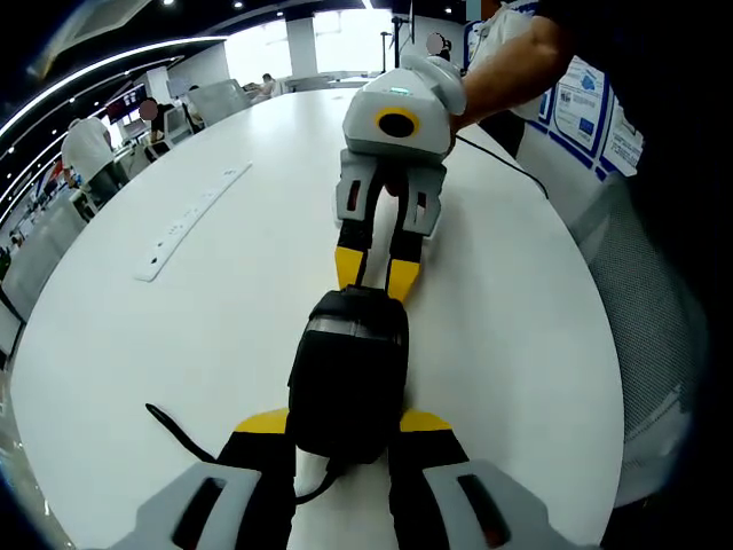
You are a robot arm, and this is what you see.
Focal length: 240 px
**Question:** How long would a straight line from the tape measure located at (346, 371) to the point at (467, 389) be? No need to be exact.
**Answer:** Just about 12 centimeters.

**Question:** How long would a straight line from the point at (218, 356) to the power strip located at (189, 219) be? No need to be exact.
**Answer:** Just about 24 centimeters.

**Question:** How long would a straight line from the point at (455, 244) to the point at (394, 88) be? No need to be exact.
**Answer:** Just about 17 centimeters.

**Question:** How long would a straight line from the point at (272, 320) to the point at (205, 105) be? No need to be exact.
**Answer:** Just about 144 centimeters.

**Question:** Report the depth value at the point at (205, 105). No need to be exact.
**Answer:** Roughly 86 centimeters from the viewpoint.

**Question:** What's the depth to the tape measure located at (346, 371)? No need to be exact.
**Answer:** Approximately 8 centimeters.

